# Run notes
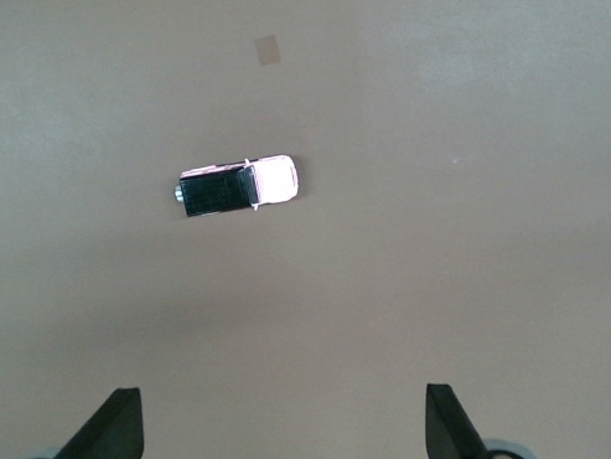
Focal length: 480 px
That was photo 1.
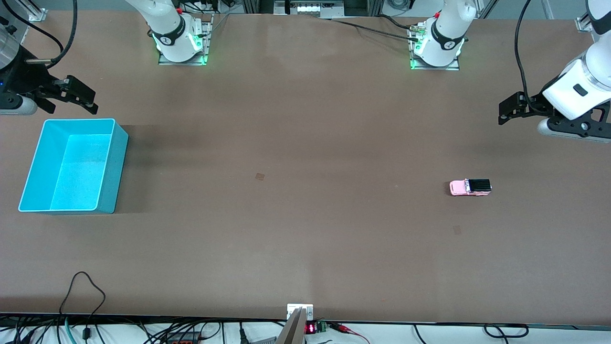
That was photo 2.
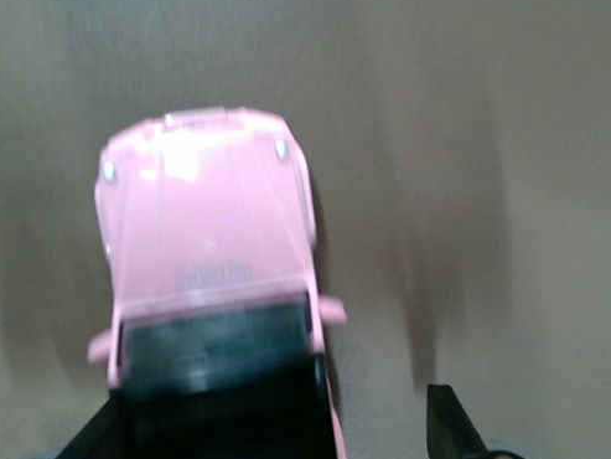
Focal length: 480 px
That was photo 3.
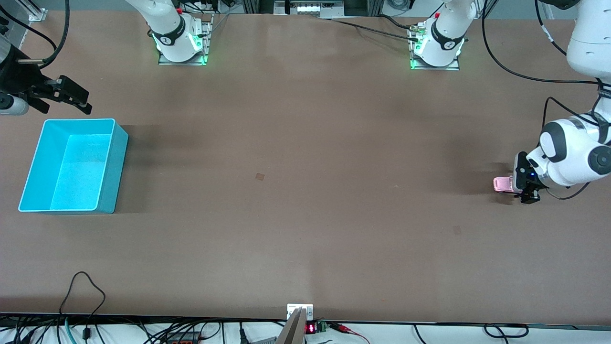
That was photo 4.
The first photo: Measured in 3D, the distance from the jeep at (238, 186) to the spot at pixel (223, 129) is 7 cm.
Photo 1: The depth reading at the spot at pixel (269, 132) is 54 cm.
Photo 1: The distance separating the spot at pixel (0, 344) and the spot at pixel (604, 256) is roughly 74 cm.
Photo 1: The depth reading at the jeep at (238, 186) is 53 cm.
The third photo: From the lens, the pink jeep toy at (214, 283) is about 13 cm away.
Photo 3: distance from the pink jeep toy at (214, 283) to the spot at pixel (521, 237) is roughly 9 cm
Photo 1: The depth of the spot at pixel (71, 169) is 55 cm.
